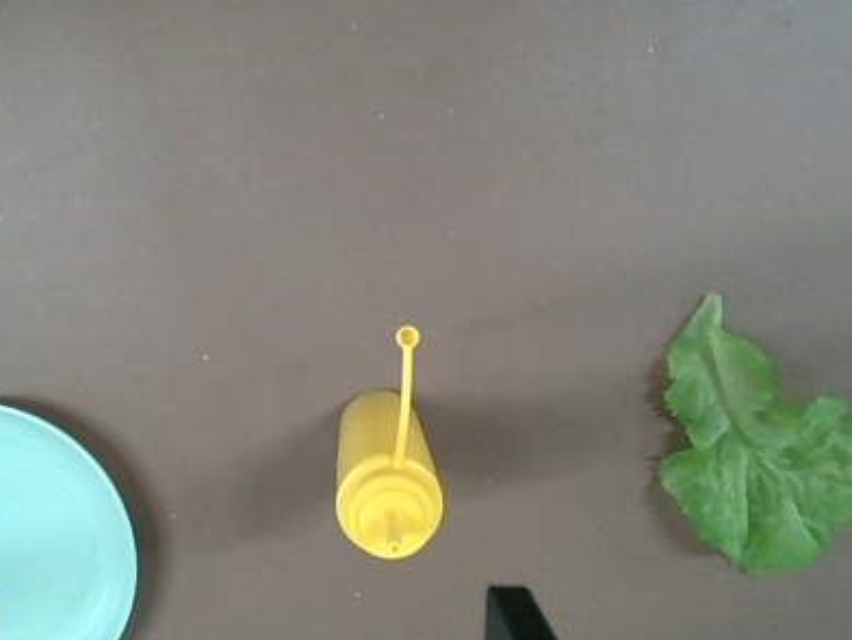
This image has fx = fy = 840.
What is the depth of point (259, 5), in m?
0.49
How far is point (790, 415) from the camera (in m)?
0.48
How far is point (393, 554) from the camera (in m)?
0.36
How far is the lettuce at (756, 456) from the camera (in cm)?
51.6
